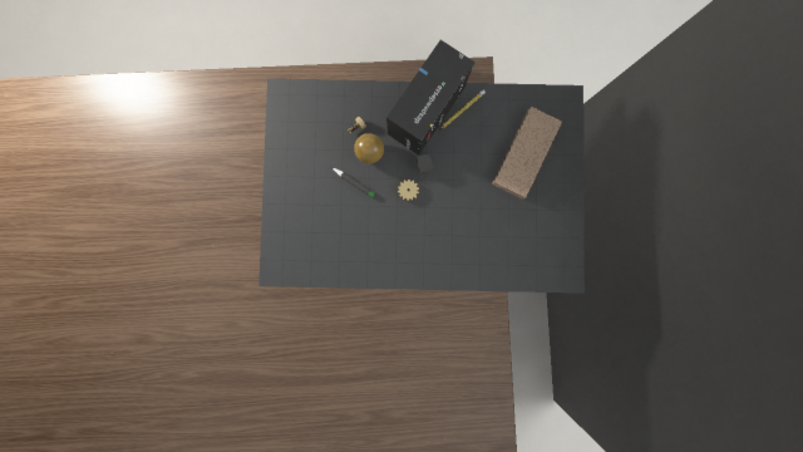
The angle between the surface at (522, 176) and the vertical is 90°.
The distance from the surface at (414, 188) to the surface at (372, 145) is 0.116 m.
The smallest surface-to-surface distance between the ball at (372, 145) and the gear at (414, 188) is 0.059 m.
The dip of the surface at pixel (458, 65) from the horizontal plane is 0°.
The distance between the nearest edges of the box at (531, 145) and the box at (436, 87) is 0.130 m.
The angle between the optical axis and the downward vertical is 3°.
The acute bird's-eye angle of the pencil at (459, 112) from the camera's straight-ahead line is 47°.
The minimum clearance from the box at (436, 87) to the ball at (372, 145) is 0.021 m.
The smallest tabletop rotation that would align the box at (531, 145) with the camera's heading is 24°.
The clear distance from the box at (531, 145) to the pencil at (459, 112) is 0.090 m.
